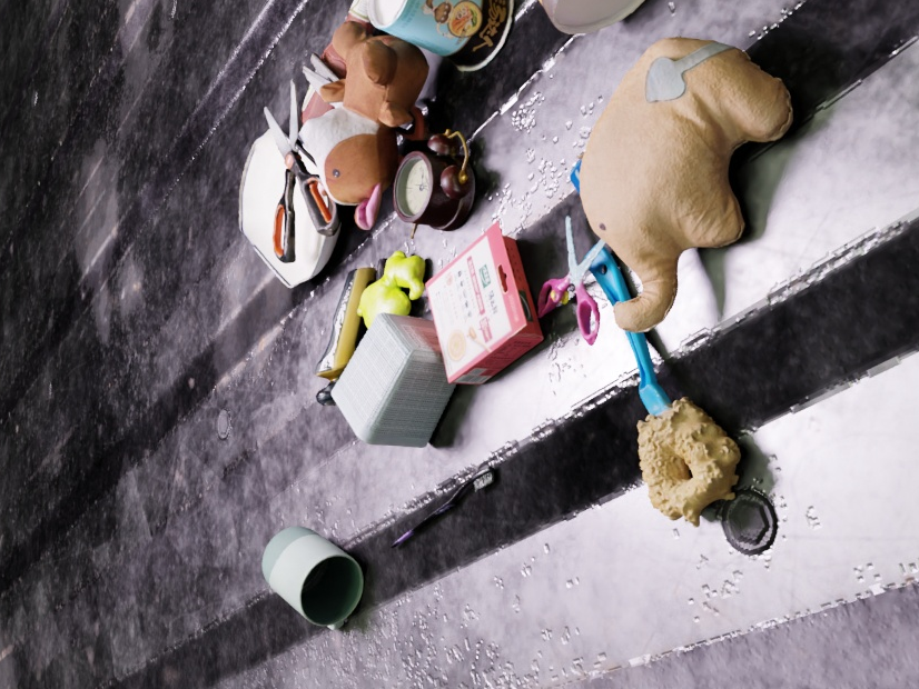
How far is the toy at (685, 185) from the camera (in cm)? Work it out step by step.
Opposite edges: (741, 49), (620, 328)
Physical size across the view ≈ 23.6 cm
Size in pixels = √((741 - 620)² + (328 - 49)²) = 304 px
Focal length ≈ 1020 px
Distance from the camera = focal length × physical size / size in pixels = 1020 × 23.6 / 304 = 79.2 cm
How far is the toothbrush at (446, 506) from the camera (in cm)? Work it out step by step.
Opposite edges: (393, 542), (496, 472)
Physical size across the view ≈ 12.7 cm
Size in pixels = √((496 - 393)² + (542 - 472)²) = 125 px
Distance from the camera = focal length × physical size / size in pixels = 1020 × 12.7 / 125 = 103.6 cm
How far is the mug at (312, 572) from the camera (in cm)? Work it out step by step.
Opposite edges: (269, 540), (356, 609)
Physical size across the view ≈ 12.6 cm
Size in pixels = √((356 - 269)² + (609 - 540)²) = 111 px
Distance from the camera = focal length × physical size / size in pixels = 1020 × 12.6 / 111 = 115.8 cm
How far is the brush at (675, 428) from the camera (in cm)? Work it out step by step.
Opposite edges: (588, 267), (734, 494)
Physical size across the view ≈ 21.6 cm
Size in pixels = √((734 - 588)² + (494 - 267)²) = 270 px
Distance from the camera = focal length × physical size / size in pixels = 1020 × 21.6 / 270 = 81.6 cm
